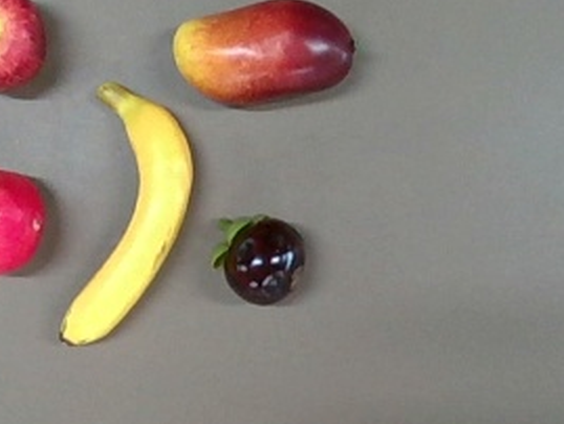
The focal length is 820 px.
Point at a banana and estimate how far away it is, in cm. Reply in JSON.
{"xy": [122, 280], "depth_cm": 57.9}
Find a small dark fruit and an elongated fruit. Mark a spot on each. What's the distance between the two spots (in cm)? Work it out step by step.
Small dark fruit: at (261, 252), depth ≈ 55.8 cm
Elongated fruit: at (271, 49), depth ≈ 53.0 cm
Gap in the image plane ≈ 13.1 cm
Depth gap = 55.8 − 53.0 = 2.8 cm
Total distance = √(gap in the image plane² + depth gap²) = √(13.1² + 2.8²) = 13.4 cm
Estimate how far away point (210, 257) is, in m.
0.61
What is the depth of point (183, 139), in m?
0.58
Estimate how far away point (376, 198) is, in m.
0.60
